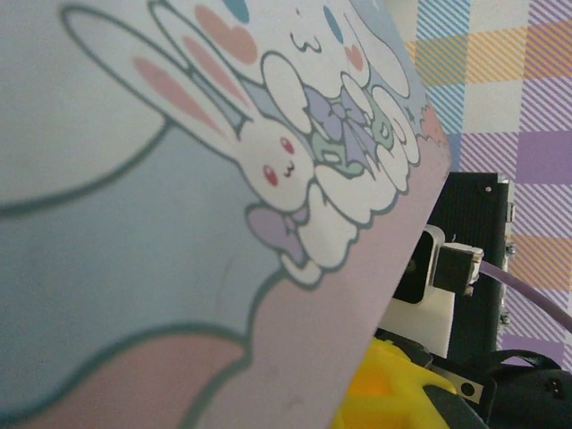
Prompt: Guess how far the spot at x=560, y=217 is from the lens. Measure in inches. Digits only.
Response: 22.5

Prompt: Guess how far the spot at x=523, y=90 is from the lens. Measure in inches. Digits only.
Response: 23.2

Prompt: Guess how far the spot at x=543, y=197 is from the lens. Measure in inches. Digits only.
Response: 22.9

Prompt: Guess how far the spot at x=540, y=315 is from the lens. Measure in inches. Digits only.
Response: 23.1

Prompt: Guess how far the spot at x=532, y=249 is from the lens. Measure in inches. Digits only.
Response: 23.2

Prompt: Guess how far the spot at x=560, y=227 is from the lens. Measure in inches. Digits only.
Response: 22.6

